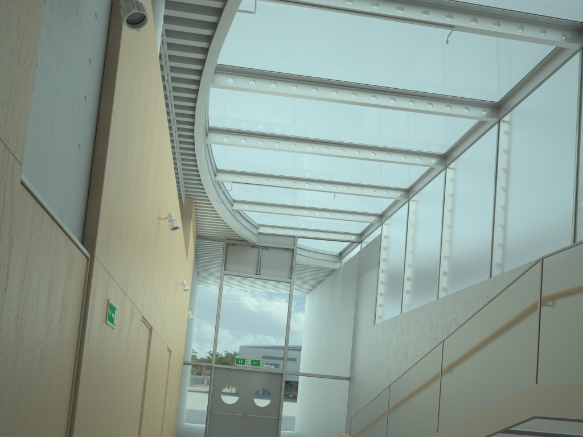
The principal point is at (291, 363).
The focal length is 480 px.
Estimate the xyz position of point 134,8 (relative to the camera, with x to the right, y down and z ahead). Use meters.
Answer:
(-0.71, -1.61, 2.20)

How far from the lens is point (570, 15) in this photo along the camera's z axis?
5.66 m

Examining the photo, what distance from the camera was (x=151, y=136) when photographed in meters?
4.05

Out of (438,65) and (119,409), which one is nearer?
(119,409)

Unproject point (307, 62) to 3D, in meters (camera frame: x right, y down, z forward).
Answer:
(0.21, -4.10, 6.61)

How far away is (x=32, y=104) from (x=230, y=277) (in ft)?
38.9

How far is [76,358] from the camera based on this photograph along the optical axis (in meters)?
2.54

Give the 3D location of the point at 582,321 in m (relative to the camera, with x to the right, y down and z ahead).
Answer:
(2.00, -0.29, 3.33)

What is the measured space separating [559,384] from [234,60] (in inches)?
234

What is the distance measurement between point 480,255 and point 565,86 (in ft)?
7.97

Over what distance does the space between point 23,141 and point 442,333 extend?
7.90 metres

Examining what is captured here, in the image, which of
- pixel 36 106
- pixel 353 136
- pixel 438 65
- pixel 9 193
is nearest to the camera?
pixel 9 193

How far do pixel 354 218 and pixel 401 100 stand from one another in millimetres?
5187

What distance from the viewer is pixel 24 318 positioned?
180cm

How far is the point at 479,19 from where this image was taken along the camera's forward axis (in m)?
5.64

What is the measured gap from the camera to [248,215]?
512 inches

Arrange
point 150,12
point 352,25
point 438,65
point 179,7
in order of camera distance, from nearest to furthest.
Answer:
1. point 150,12
2. point 179,7
3. point 352,25
4. point 438,65

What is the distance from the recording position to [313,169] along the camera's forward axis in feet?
32.8

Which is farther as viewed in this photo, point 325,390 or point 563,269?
point 325,390

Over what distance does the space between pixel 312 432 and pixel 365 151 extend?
7.56 metres

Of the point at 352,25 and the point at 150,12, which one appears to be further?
the point at 352,25

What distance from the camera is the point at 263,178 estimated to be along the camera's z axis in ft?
33.9

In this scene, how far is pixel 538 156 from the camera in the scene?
6.50 meters
